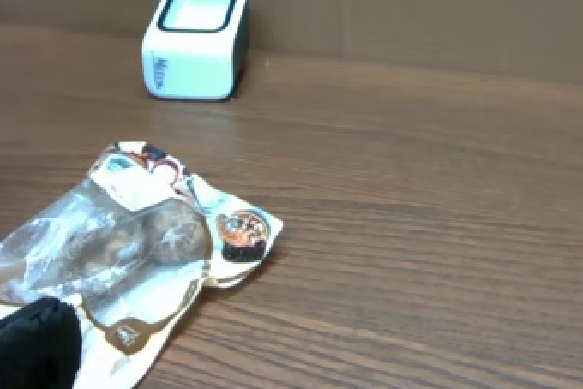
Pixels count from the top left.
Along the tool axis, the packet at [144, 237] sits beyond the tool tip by 198 mm.
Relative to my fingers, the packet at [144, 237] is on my left.
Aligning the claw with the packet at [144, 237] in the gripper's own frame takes 121 mm left and 126 mm down.
